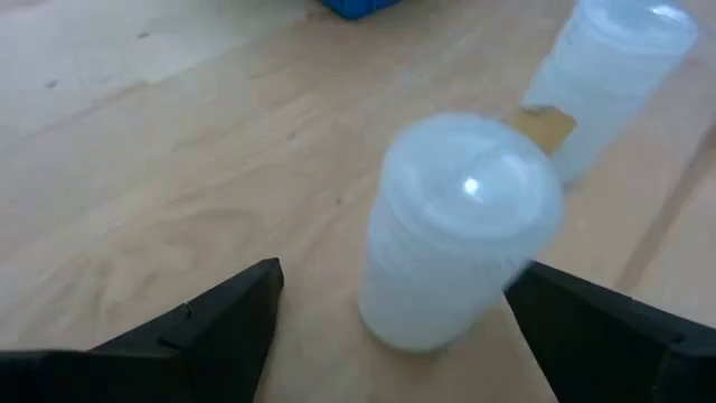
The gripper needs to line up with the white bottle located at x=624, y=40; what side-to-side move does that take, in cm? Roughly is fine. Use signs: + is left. -6
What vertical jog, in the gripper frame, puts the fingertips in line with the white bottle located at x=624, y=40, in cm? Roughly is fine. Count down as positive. -6
